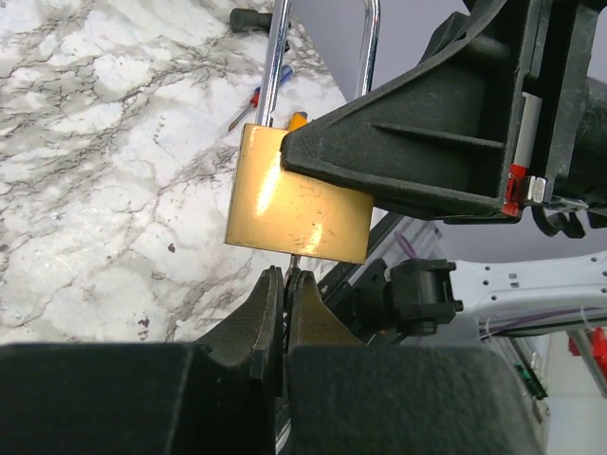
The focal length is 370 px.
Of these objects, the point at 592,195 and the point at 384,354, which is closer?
the point at 384,354

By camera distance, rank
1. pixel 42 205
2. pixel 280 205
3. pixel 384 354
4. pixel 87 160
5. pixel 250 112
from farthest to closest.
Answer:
pixel 250 112 > pixel 87 160 > pixel 42 205 > pixel 280 205 > pixel 384 354

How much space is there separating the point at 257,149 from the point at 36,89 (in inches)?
13.03

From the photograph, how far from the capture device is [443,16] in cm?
57.6

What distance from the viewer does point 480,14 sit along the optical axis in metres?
0.138

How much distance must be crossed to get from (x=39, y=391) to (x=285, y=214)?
0.348 ft

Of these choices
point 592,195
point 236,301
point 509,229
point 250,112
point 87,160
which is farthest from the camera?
point 509,229

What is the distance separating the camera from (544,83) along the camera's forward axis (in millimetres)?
141

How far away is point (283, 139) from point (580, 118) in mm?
110

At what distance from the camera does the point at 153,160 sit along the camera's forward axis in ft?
1.304

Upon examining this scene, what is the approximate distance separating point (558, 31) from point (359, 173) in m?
0.095

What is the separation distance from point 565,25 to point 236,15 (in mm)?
490

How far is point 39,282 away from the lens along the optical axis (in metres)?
0.299

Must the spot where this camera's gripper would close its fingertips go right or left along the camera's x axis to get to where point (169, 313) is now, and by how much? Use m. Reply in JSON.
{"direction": "left", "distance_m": 0.127}

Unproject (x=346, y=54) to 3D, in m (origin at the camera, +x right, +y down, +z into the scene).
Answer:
(0.073, -0.327, 0.680)

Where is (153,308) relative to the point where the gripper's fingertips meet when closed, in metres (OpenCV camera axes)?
(-0.139, 0.054, 0.202)

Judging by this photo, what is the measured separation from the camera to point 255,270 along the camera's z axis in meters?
0.441

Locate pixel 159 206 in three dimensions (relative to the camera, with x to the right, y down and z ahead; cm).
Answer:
(-15.3, -2.7, 38.7)

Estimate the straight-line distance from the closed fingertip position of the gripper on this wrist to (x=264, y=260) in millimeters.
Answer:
309

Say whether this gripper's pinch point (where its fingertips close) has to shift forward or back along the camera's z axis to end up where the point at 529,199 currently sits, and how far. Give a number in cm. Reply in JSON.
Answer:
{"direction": "back", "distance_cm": 1.8}

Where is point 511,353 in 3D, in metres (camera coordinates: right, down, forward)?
(0.449, 0.265, 0.807)

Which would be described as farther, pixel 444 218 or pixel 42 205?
pixel 42 205

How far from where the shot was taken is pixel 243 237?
13.1 centimetres

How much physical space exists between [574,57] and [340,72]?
0.613 metres

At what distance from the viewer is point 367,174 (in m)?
0.133

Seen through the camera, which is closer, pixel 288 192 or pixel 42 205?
pixel 288 192

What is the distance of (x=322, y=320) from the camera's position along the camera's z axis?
9.0cm
